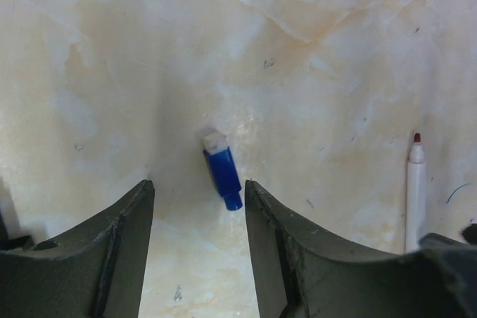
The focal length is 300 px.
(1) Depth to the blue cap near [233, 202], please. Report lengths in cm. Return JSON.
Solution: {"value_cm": 15.5}
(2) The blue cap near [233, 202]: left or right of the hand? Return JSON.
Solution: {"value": "right"}
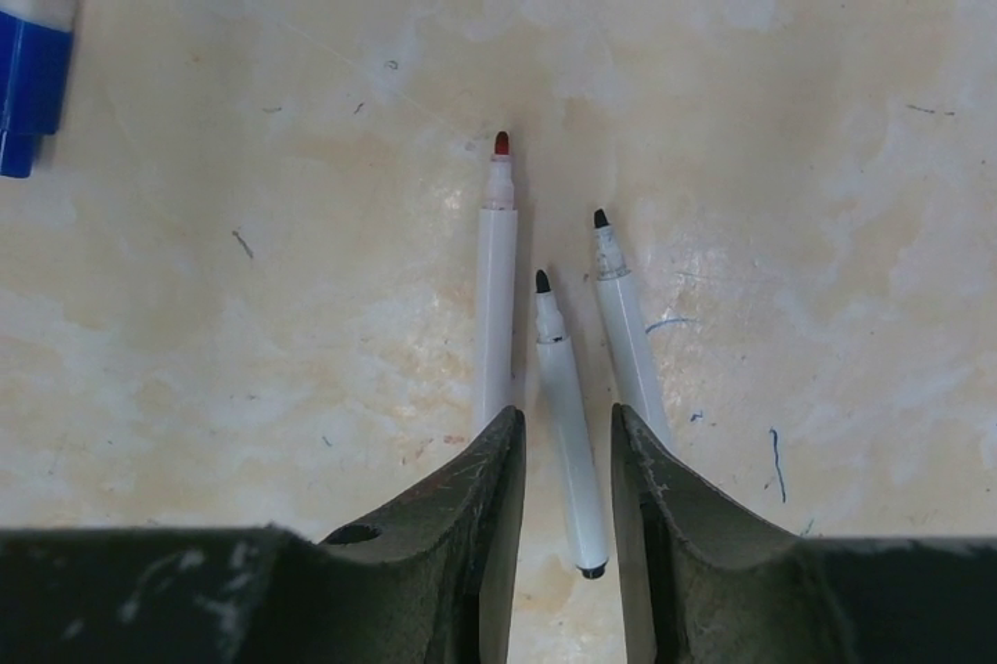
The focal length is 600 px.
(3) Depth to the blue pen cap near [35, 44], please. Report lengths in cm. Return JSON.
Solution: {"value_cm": 11.9}
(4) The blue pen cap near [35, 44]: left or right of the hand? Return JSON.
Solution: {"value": "left"}
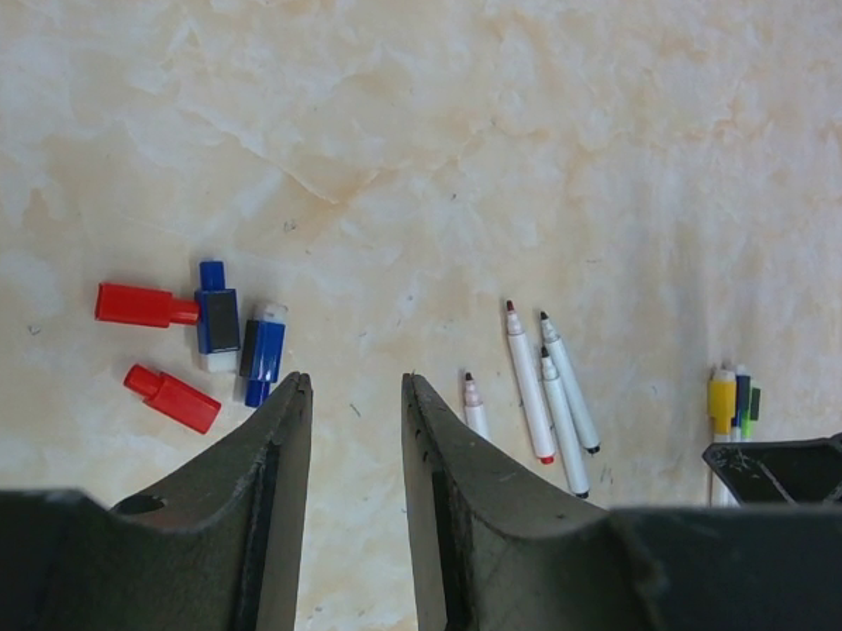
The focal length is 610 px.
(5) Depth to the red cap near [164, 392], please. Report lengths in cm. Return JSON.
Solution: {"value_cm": 21.2}
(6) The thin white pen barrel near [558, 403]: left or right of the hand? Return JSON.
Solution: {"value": "right"}
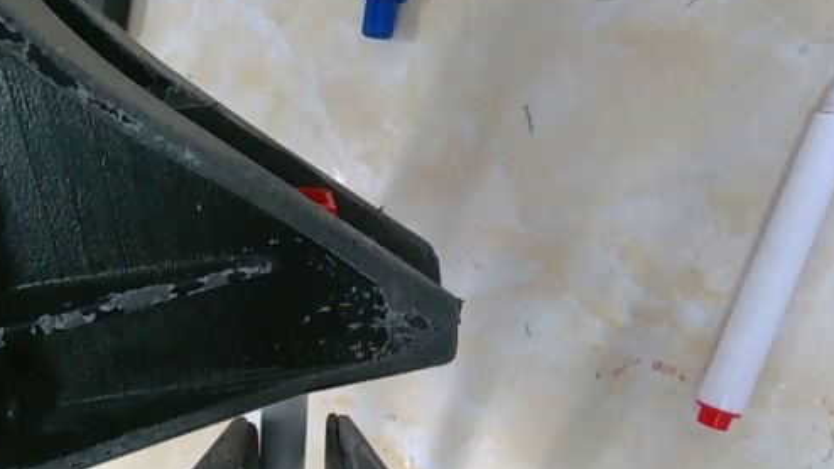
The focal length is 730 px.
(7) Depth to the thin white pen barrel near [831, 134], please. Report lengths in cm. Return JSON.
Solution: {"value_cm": 15.2}
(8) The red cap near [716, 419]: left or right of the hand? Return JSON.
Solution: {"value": "right"}
